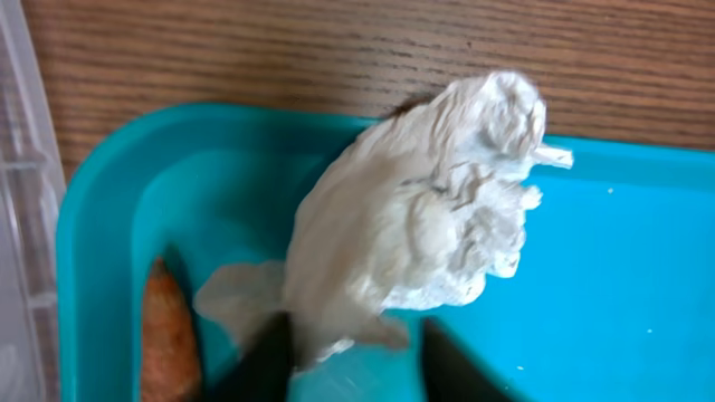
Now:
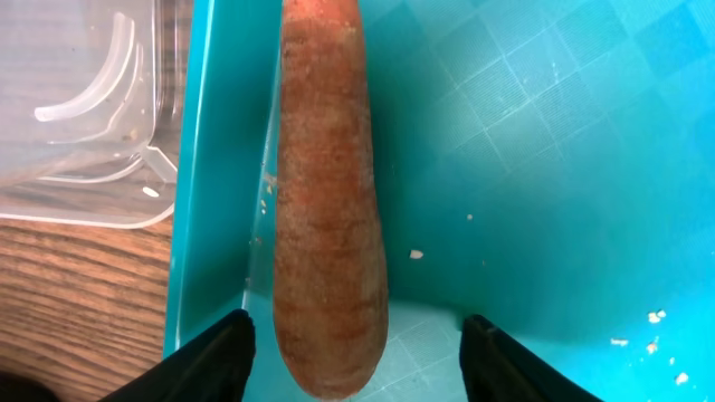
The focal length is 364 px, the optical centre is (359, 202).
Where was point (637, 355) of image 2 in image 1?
out of view
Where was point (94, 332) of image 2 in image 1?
out of view
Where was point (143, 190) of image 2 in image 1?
out of view
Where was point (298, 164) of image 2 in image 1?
out of view
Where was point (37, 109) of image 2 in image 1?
out of view
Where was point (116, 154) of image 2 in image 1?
out of view
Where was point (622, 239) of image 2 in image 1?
out of view
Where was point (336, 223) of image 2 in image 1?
out of view
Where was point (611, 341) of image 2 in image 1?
out of view
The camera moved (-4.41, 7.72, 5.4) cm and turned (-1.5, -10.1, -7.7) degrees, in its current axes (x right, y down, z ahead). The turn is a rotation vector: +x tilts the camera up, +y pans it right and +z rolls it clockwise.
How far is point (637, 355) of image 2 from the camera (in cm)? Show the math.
Same point in image 1: out of view, so can't triangulate
Depth ≈ 9.9 cm
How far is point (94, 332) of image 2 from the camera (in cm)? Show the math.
Same point in image 1: out of view, so can't triangulate
Depth ≈ 12.3 cm
